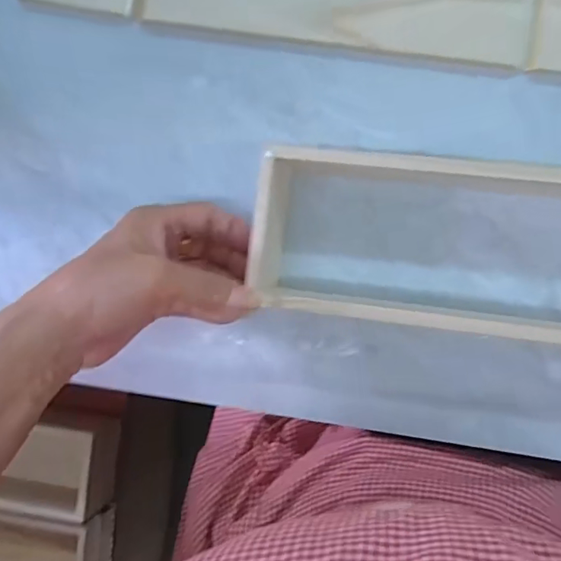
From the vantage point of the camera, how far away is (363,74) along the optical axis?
1.188 ft

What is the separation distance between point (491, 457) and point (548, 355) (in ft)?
0.281

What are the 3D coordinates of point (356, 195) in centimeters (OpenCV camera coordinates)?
(5.5, -6.1, 35.8)

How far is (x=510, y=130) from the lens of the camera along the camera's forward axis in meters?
0.338

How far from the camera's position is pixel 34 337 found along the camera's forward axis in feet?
0.914

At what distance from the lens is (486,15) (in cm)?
33.5

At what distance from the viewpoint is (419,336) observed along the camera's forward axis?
36.4cm

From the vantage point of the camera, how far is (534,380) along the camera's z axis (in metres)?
0.339

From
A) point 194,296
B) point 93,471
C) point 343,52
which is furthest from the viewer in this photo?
point 93,471

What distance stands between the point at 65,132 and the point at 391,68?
0.818 ft

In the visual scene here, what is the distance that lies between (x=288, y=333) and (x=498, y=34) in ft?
0.828

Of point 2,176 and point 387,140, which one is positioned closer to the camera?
point 387,140

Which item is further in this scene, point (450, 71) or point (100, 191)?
point (100, 191)

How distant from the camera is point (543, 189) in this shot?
321 millimetres

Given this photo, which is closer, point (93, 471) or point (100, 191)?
point (100, 191)

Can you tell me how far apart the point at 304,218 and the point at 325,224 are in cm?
1.6

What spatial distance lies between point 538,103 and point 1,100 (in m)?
0.397

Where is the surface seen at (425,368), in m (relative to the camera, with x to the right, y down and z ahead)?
(0.105, 0.063, 0.362)

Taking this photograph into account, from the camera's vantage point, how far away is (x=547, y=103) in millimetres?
326

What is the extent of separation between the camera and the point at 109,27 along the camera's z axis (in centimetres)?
39.3

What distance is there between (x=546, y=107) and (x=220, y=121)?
9.04 inches

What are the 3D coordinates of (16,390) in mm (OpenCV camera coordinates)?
(-133, 56, 279)

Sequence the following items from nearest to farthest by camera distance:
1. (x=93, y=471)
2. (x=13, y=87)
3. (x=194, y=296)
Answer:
1. (x=194, y=296)
2. (x=13, y=87)
3. (x=93, y=471)
